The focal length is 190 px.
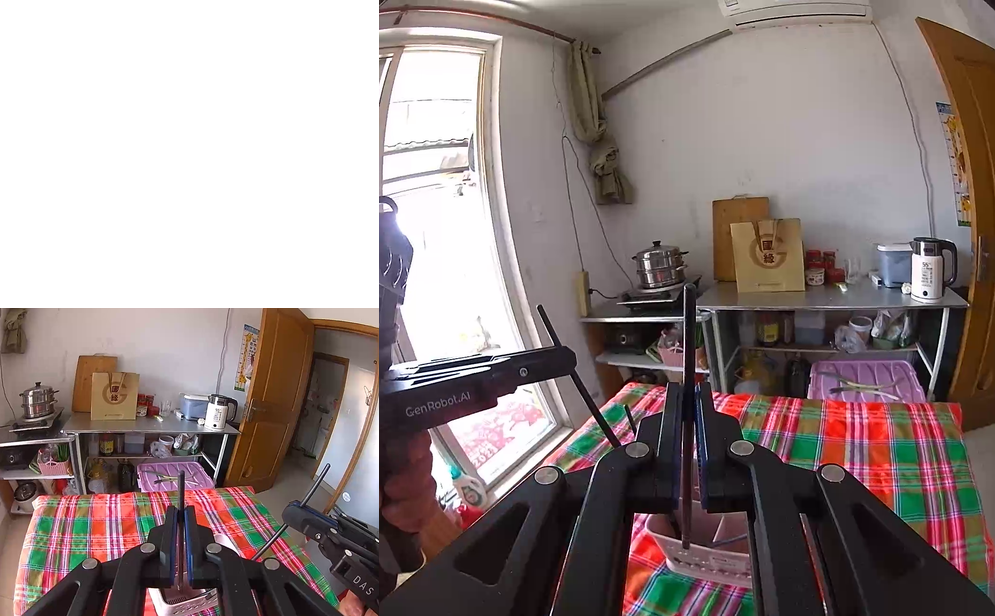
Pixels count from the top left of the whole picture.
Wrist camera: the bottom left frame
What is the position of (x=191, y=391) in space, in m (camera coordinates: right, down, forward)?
(0.023, -0.598, 1.514)

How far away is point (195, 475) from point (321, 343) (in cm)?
295.6

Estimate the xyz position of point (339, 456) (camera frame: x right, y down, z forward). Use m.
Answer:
(2.196, -0.079, 2.080)

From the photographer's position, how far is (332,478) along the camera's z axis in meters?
2.211

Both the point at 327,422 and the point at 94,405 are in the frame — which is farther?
the point at 327,422

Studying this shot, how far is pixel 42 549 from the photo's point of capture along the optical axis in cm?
31.3

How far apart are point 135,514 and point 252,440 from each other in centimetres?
120.5

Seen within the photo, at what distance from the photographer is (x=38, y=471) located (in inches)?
36.05

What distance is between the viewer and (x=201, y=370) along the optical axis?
1.448 metres

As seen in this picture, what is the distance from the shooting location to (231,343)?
1.403 metres

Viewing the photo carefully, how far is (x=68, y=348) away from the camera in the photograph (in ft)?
3.184

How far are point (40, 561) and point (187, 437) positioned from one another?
1383mm

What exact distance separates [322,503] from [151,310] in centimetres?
281.7

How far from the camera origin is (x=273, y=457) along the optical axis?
69.44 inches

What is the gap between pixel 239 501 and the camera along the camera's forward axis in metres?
0.643

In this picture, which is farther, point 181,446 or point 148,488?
point 181,446
